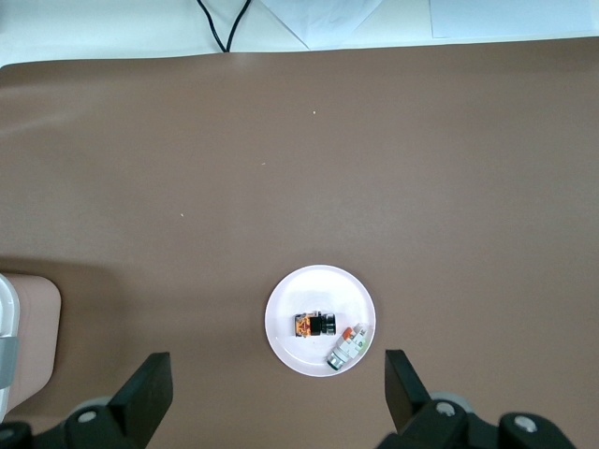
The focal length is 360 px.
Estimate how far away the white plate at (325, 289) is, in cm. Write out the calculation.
Physical span ≈ 18.4 cm
Edge pixels: (320, 265), (320, 376)
Apparent span = 376 - 265 = 111 px
Distance = focal length * physical span / apparent span = 360 * 18.4 / 111 = 59.7 cm
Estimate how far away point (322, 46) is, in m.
0.658
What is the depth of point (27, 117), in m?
0.646
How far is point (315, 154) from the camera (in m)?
0.642
